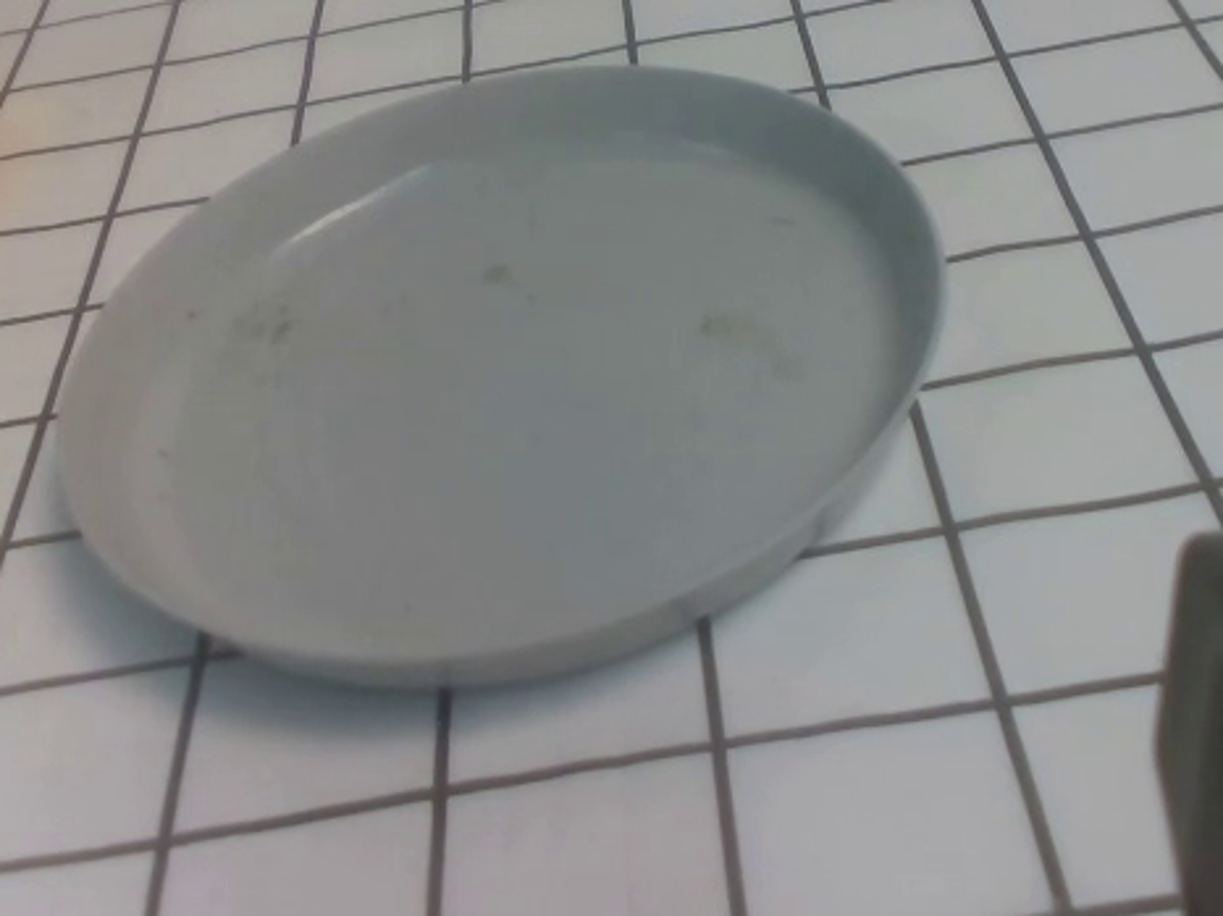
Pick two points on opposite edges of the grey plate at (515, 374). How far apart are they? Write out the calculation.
Physical span ~ 19.3 cm
Edges: (68, 499), (937, 263)
Apparent span = sqrt((937 - 68)**2 + (499 - 263)**2) = 900 px
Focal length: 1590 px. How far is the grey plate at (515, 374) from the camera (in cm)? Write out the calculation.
Distance from the camera = focal length * physical span / apparent span = 1590 * 19.3 / 900 = 34.1 cm
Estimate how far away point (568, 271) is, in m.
0.40
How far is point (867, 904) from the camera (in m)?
0.26
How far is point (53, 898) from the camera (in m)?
0.29
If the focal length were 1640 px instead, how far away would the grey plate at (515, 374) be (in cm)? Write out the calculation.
Distance from the camera = focal length * physical span / apparent span = 1640 * 19.3 / 900 = 35.2 cm
